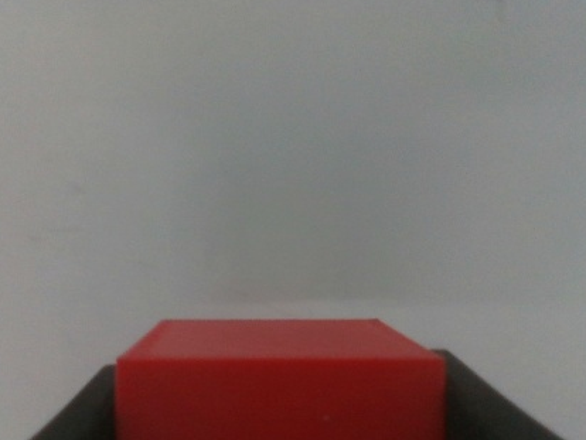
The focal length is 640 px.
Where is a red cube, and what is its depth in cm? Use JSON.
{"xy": [279, 409], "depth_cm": 11.8}
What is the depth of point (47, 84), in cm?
20.1
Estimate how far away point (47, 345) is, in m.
0.199
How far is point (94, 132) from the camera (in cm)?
20.2
